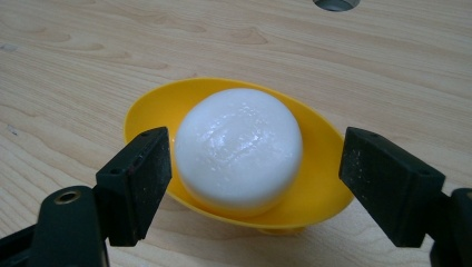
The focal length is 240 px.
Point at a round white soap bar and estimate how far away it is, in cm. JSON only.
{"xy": [238, 138], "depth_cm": 11.7}
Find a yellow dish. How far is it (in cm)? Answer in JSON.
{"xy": [318, 197], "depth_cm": 12.1}
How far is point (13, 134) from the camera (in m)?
0.214
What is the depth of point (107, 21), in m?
0.281
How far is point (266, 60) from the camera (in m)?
0.228
